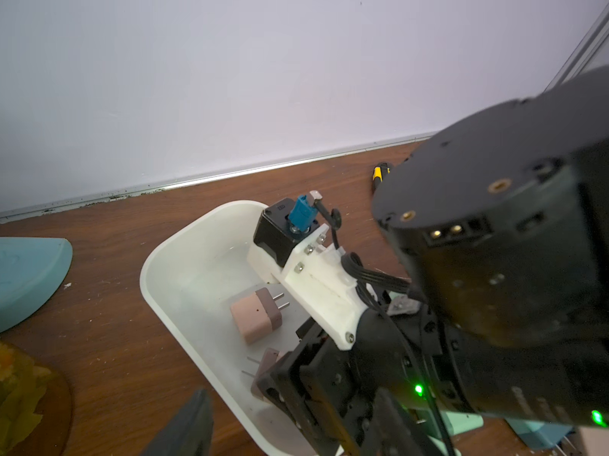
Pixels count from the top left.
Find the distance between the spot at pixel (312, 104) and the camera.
0.460m.
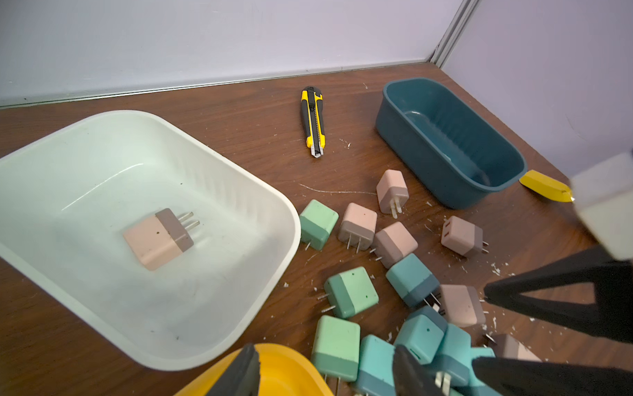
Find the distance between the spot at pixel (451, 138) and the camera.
0.464m.
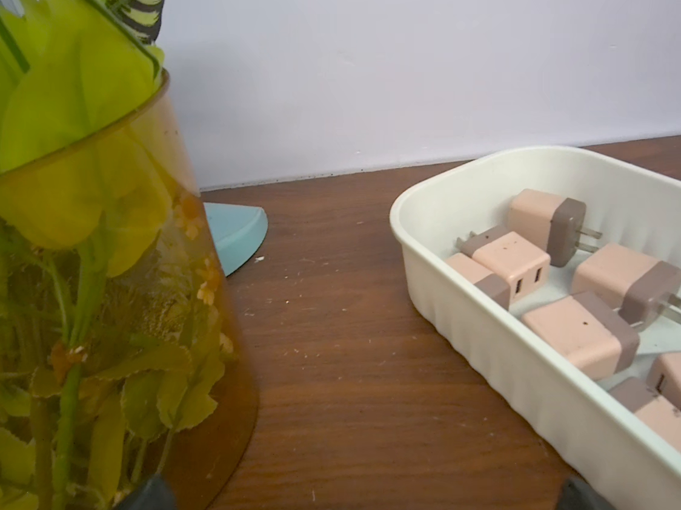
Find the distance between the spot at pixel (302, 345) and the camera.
0.271m.
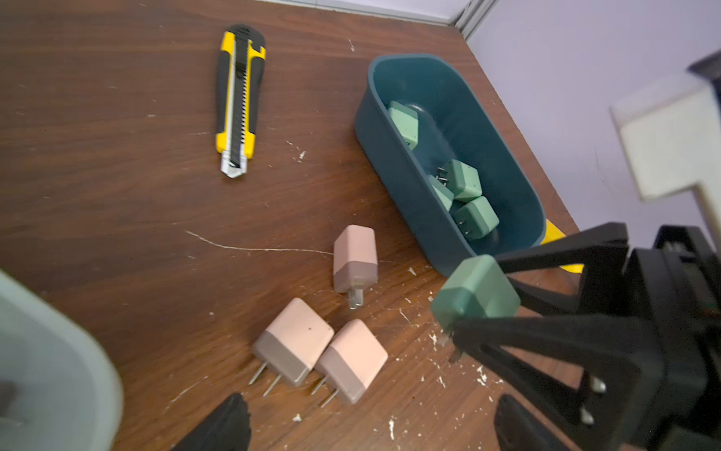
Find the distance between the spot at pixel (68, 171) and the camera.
0.199m.
